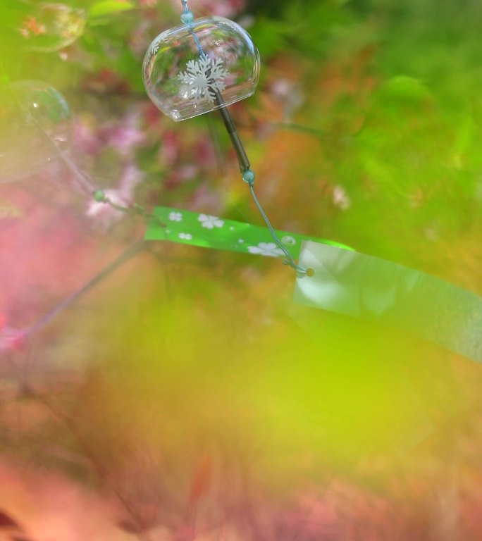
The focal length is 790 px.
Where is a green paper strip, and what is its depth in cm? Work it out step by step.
Pixel: (222, 233)
Endpoints: (150, 223), (350, 249)
Span in the image = sqrt((350 - 150)**2 + (249 - 223)**2) = 202 px
True span ~ 15.0 cm
Depth = focal length * true span / span in the image = 790 * 15.0 / 202 = 58.7 cm
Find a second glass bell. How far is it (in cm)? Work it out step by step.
Pixel: (200, 67)
Endpoints: (145, 86), (256, 48)
Span in the image = sqrt((256 - 145)**2 + (86 - 48)**2) = 117 px
True span ~ 7.7 cm
Depth = focal length * true span / span in the image = 790 * 7.7 / 117 = 52.0 cm
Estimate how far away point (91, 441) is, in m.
0.553
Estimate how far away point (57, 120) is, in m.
0.583
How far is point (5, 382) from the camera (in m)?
0.563
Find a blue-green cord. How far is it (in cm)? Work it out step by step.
Pixel: (275, 237)
Endpoints: (249, 184), (300, 274)
Span in the image = sqrt((300 - 249)**2 + (274 - 184)**2) = 103 px
True span ~ 7.5 cm
Depth = focal length * true span / span in the image = 790 * 7.5 / 103 = 57.5 cm
